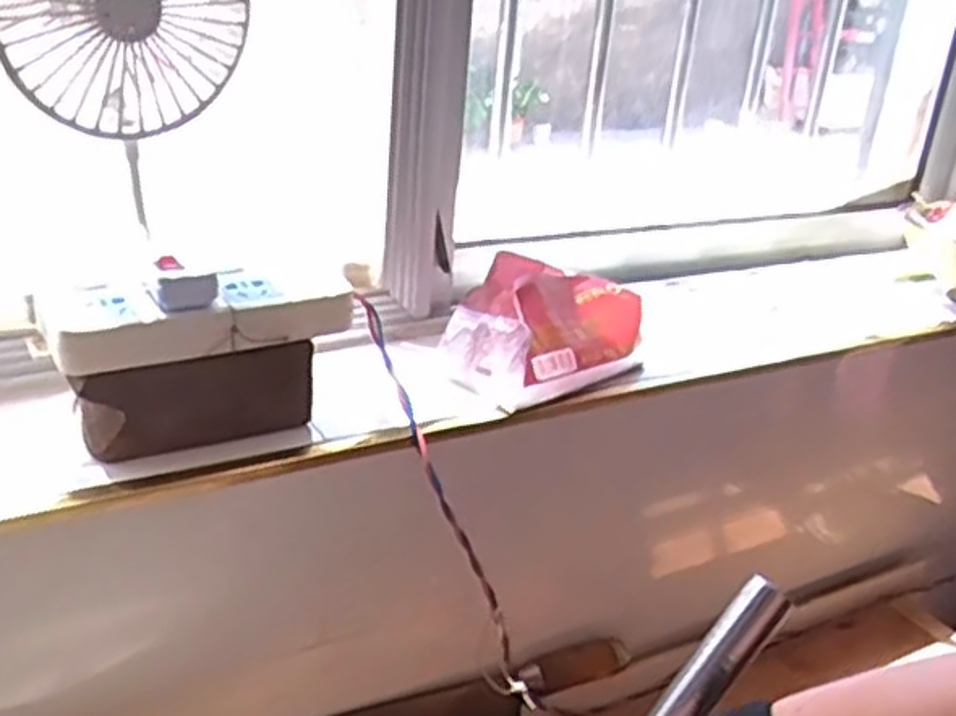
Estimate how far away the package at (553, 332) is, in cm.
73.3
